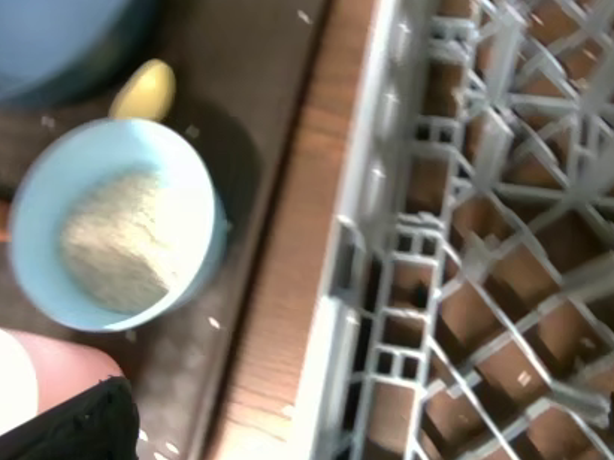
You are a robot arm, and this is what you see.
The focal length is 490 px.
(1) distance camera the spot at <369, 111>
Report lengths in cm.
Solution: 19.8 centimeters or so.
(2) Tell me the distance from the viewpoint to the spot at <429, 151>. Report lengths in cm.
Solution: Depth: 28.0 centimeters.
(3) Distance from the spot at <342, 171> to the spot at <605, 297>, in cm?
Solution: 16.7 centimeters
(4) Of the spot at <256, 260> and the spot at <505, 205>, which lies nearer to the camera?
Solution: Should be the spot at <505, 205>.
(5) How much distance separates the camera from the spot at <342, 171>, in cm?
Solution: The depth is 30.2 centimeters.
